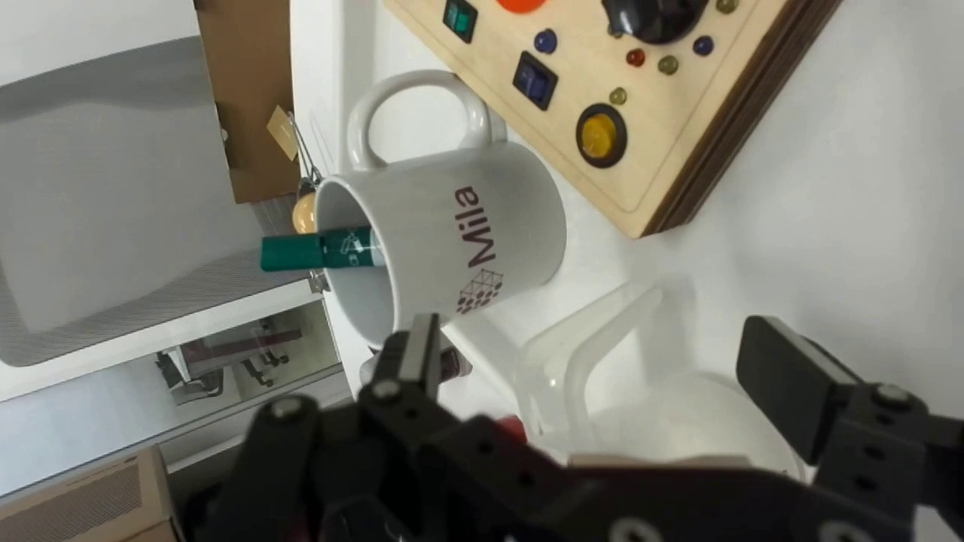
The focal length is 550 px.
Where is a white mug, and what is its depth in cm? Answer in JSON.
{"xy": [460, 208], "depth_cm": 24.6}
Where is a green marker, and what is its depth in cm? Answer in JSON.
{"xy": [340, 247], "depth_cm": 27.3}
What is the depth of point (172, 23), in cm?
104.6
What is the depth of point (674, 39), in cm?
17.2
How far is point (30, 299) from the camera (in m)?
0.82
